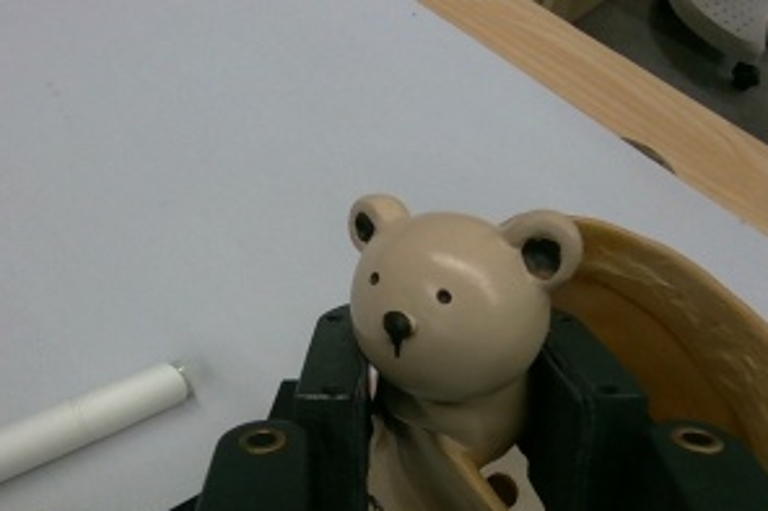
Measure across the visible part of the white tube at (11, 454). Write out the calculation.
True size ≈ 1.2 cm
Edges: (1, 430), (19, 473)
Size in the image = √((19 − 1)² + (473 − 430)²) = 47 px
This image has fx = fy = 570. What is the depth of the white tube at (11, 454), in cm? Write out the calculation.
Distance from the camera = focal length × true size ÷ size in the image = 570 × 1.2 ÷ 47 = 14.6 cm
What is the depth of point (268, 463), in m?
0.065
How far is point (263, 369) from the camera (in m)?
0.171
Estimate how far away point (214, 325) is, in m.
0.177
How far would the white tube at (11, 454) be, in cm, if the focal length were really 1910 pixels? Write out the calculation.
Distance from the camera = focal length × true size ÷ size in the image = 1910 × 1.2 ÷ 47 = 48.8 cm
